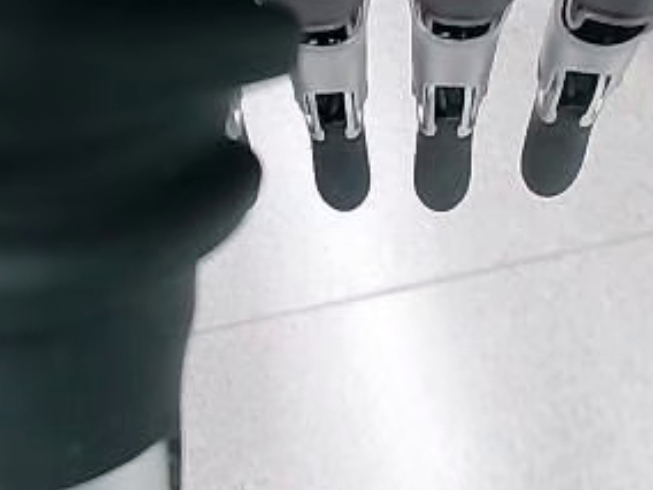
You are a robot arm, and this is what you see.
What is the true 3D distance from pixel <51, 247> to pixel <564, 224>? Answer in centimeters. 59 centimeters
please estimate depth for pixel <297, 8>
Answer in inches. 5 inches
